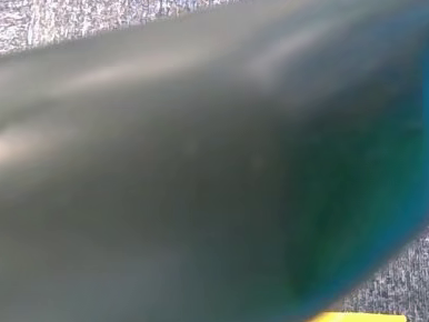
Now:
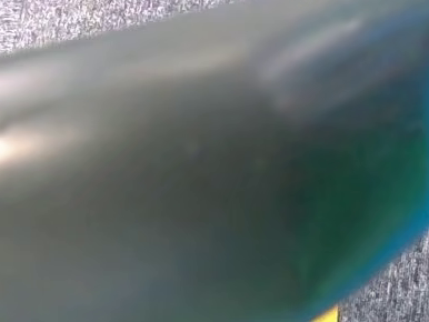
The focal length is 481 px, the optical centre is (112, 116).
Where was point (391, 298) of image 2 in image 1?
out of view
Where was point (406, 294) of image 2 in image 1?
out of view
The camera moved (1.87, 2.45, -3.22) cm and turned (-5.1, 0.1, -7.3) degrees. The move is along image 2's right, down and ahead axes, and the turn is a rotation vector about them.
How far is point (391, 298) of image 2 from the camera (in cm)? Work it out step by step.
Same point in image 1: out of view, so can't triangulate
Estimated depth ≈ 52.3 cm
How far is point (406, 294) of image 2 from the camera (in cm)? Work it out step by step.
Same point in image 1: out of view, so can't triangulate
Estimated depth ≈ 51.8 cm
